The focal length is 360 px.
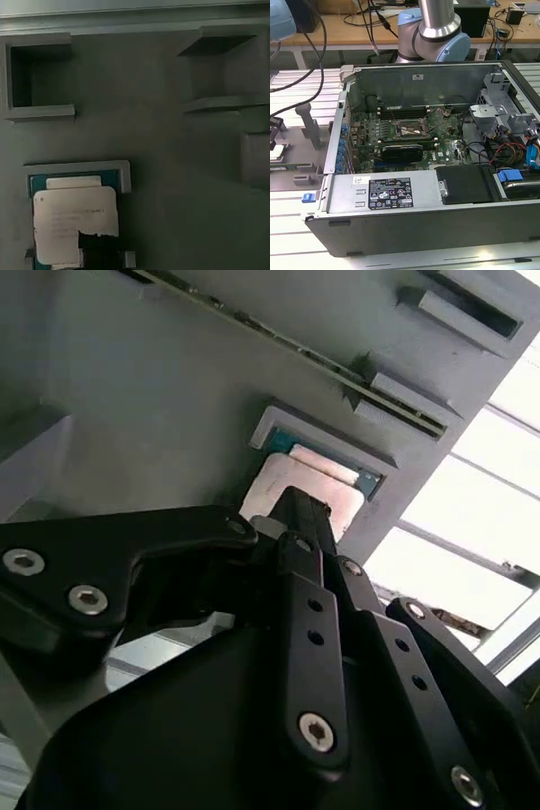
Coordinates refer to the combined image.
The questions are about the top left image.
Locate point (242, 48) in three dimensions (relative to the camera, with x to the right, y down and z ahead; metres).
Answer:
(0.054, -0.044, 0.189)

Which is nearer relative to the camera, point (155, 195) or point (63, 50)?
point (63, 50)

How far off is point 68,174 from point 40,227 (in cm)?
3.1

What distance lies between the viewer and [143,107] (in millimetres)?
203

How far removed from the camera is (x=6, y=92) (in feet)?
0.500

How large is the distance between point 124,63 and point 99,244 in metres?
0.099

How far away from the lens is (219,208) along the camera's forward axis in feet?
0.697

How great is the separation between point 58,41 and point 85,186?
0.075 m

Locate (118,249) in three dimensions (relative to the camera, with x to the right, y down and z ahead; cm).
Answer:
(-0.7, 4.8, 15.4)

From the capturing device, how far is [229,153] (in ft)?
0.698

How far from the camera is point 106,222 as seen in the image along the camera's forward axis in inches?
7.30

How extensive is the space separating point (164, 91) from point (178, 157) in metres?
0.038

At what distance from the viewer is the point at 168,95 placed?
20.5cm

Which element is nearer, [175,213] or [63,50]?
[63,50]

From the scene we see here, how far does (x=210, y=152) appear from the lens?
0.691 feet

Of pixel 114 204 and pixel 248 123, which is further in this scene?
pixel 248 123

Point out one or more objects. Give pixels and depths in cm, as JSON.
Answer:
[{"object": "cpu", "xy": [71, 219], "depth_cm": 18.3}]

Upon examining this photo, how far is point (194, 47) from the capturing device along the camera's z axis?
0.620 ft
